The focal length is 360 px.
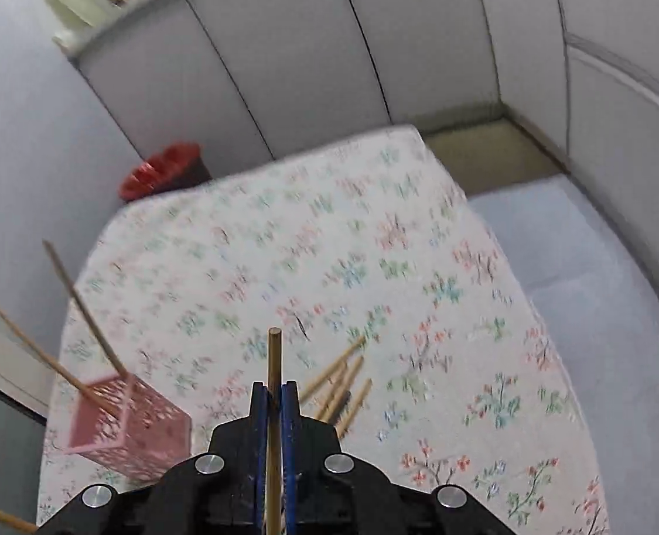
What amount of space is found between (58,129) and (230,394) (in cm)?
84.3

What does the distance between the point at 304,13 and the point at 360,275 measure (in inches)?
32.70

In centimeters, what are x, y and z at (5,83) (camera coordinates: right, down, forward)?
(-72.4, -47.5, 50.3)

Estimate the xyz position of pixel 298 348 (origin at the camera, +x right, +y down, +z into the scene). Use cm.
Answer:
(-3.0, 8.0, 35.1)

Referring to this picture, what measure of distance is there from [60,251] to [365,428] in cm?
73.6

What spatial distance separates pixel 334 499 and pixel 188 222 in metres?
0.574

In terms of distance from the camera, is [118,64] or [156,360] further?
[118,64]

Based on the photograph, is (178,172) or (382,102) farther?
(382,102)

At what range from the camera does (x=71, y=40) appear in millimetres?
733

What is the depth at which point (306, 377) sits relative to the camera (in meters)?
0.327

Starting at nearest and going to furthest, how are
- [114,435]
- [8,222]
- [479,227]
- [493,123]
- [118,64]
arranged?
[114,435], [479,227], [8,222], [118,64], [493,123]

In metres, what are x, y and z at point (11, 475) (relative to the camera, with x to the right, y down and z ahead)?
(-0.424, 0.276, 0.282)

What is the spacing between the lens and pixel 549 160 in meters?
0.895

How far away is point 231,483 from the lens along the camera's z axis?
68 mm

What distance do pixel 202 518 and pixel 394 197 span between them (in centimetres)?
43.9

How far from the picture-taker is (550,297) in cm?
62.9

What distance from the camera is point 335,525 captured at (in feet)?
0.201

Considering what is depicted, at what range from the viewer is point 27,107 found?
0.580 metres

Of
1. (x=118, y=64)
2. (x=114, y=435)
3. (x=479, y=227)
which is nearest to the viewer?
(x=114, y=435)

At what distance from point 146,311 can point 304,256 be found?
238 millimetres

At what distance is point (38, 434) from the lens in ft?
1.183

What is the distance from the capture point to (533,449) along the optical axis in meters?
0.216

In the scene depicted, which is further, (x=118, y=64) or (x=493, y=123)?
(x=493, y=123)
